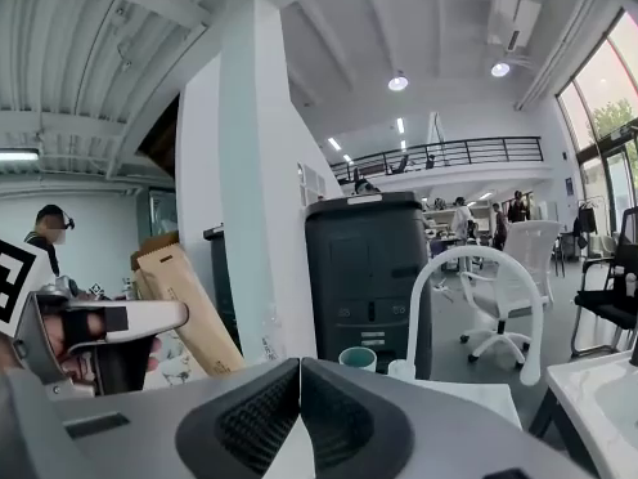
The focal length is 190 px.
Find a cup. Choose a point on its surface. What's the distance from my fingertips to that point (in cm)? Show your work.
Where the fingertips would meet: at (291, 357), depth ≈ 10.7 cm
Cup: at (358, 358), depth ≈ 40.0 cm
Forward = object depth - fingertip depth = 40.0 - 10.7 = 29.3 cm
Right of the fingertips ≈ 12.8 cm
Down from the fingertips ≈ 15.4 cm
Total distance = sqrt(forward^2 + right^2 + down^2) = sqrt(29.3^2 + 12.8^2 + 15.4^2) = 35.5 cm
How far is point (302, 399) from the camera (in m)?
0.097
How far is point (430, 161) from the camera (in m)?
4.498
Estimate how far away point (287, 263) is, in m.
0.653
